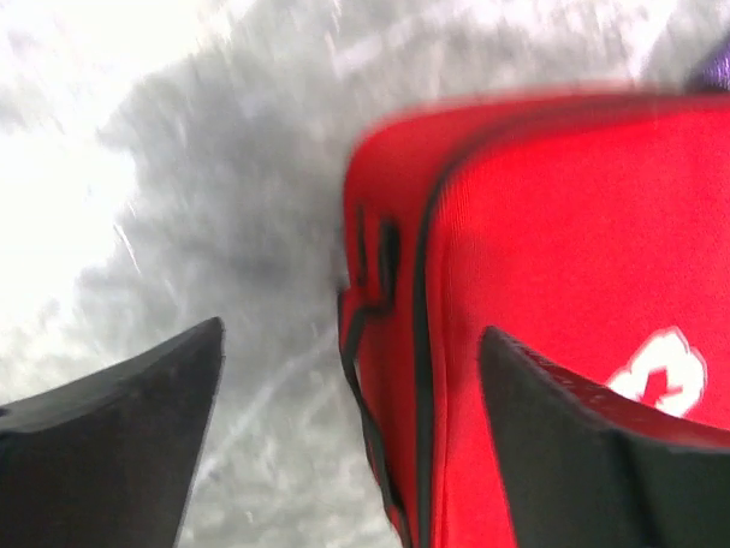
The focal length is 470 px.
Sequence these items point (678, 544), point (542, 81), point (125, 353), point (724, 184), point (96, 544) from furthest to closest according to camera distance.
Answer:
point (542, 81) → point (125, 353) → point (724, 184) → point (96, 544) → point (678, 544)

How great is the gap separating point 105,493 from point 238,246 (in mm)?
146

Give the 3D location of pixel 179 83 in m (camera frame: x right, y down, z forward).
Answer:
(-0.074, -0.076, 0.188)

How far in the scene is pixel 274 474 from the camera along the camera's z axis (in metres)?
0.273

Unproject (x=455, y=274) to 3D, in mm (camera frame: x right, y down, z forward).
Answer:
(27, 0, 139)

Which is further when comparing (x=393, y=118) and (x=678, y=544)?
(x=393, y=118)

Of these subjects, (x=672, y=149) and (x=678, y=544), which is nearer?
(x=678, y=544)

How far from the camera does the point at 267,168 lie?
21.2cm

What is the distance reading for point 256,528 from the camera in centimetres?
28.3

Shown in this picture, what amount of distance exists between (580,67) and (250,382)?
24.2 centimetres

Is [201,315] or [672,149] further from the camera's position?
[201,315]

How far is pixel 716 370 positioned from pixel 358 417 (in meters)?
0.181

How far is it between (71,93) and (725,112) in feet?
0.773

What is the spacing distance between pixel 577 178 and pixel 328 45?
121 mm

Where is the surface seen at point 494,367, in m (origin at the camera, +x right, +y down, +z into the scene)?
(0.036, 0.026, 0.130)

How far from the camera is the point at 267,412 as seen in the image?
25.7 centimetres

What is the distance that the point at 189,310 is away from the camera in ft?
0.728

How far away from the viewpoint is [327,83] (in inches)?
8.17

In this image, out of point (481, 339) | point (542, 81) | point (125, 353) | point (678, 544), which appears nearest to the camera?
point (678, 544)

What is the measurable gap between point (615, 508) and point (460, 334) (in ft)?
0.270

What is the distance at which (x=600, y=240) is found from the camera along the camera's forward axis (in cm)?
15.7

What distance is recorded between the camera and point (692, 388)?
204 mm

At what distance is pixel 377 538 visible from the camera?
32.5 centimetres
